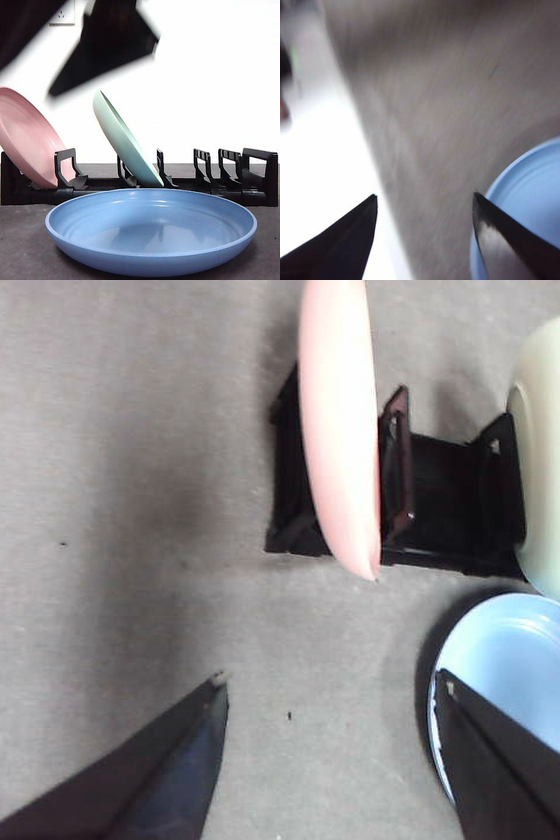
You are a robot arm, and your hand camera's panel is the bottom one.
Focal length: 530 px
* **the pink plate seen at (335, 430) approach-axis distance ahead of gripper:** 148 mm
